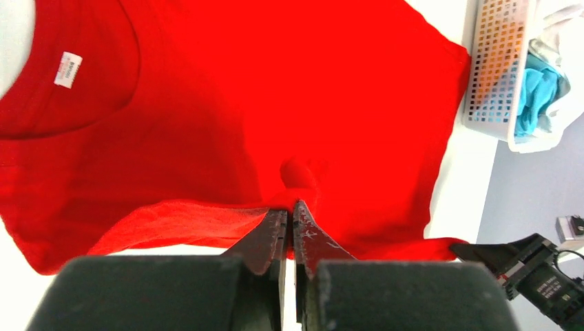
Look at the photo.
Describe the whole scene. A red garment is spread out on a white surface, with dark gripper parts at the bottom of the view. Another dark gripper at the right is at the garment's edge. A white plastic basket holding teal and pale fabric is in the upper right.
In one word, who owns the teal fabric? Unknown; the photo can't show that.
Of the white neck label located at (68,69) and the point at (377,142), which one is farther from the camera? point at (377,142)
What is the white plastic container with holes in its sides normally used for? Holding laundry or other items
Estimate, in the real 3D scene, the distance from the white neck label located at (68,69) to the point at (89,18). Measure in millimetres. 46
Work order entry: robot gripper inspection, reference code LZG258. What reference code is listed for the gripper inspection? LZG258
